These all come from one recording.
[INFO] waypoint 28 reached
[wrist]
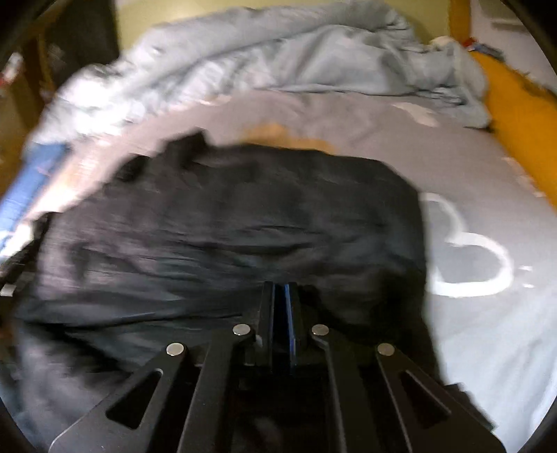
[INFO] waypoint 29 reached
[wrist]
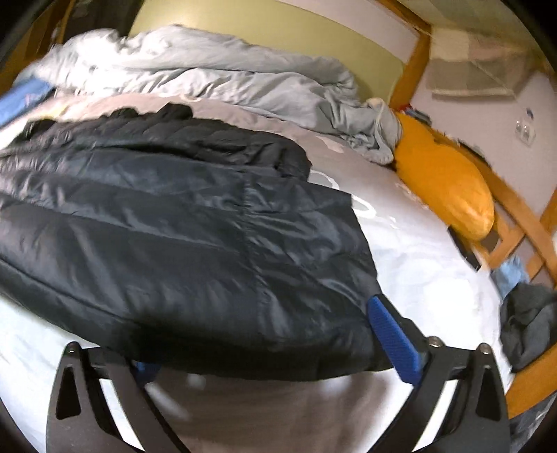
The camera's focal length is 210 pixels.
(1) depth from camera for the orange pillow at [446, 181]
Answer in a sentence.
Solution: That's 446 mm.
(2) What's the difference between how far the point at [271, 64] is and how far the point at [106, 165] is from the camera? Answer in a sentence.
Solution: It's 402 mm deeper.
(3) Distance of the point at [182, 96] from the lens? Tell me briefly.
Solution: Maybe 510 mm.
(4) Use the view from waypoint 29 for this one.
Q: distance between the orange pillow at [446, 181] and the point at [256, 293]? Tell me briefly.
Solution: Just about 609 mm.
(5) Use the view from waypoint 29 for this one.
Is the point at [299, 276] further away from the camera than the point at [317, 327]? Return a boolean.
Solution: true
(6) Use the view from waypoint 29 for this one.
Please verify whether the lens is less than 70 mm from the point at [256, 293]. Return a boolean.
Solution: false
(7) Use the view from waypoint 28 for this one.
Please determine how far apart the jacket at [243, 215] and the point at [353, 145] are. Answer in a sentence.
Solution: It's about 202 mm.
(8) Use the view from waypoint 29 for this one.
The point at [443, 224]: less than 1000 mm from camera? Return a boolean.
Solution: true
